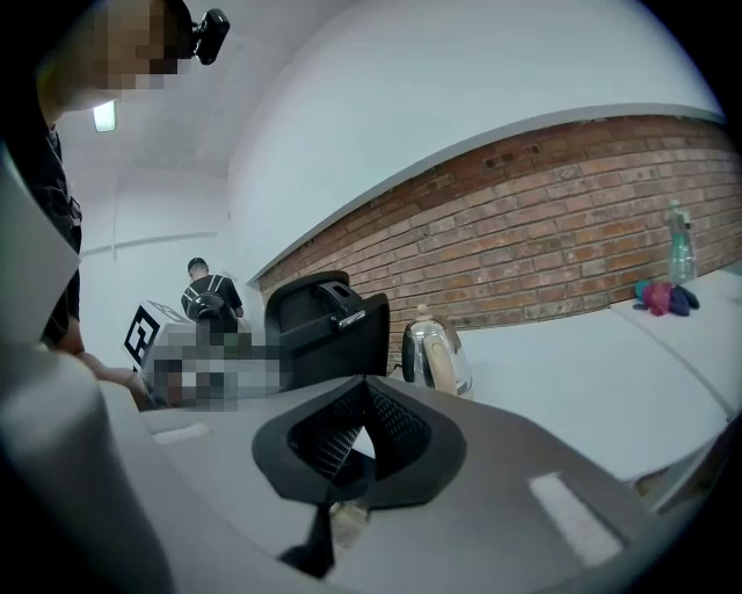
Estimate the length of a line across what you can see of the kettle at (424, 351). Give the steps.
True size ~ 13.1 cm
Endpoints: (402, 351), (463, 351)
Apparent size = 463 - 402 = 61 px
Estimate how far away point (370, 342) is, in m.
0.576
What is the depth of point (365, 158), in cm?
67.0
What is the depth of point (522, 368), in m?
0.356
